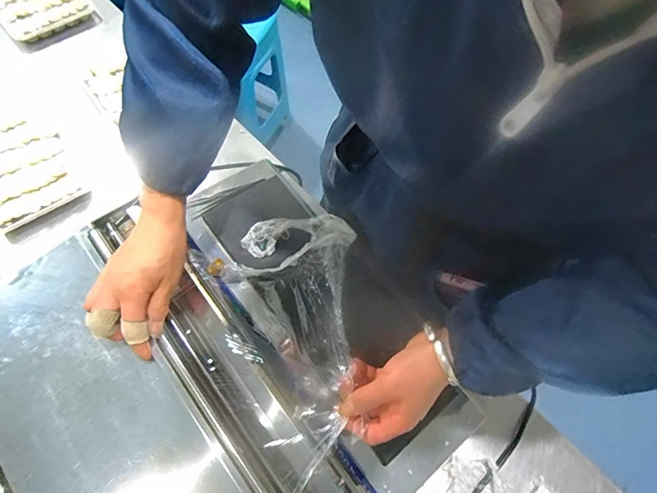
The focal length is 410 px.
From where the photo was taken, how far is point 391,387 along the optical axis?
0.37m

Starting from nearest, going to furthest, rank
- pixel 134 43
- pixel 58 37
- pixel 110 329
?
pixel 134 43, pixel 110 329, pixel 58 37

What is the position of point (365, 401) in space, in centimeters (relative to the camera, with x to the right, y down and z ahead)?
(3.4, 14.7, 39.1)

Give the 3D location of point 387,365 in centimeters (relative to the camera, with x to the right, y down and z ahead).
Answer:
(5.4, 11.1, 38.4)

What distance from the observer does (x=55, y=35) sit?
0.75m

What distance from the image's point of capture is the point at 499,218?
1.152 feet

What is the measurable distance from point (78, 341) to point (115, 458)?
0.417ft

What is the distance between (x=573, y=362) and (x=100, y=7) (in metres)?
0.95

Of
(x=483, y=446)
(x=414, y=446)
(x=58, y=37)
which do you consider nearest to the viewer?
(x=414, y=446)

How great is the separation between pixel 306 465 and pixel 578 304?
287mm

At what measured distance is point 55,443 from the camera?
406 millimetres

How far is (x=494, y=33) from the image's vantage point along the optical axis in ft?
0.69

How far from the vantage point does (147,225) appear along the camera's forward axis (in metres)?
0.40

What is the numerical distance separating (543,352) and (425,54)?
25.1 cm

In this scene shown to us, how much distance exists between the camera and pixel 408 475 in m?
0.47

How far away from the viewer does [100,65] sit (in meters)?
0.70

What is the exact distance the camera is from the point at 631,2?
0.17 metres

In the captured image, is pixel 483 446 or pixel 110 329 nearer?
pixel 110 329

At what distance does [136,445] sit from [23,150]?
19.44 inches

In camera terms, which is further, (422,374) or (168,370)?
(168,370)

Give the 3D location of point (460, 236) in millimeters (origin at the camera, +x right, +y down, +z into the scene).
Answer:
(125, -10, 397)

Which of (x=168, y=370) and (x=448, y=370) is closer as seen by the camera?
(x=448, y=370)

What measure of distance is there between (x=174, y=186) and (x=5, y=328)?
261 mm
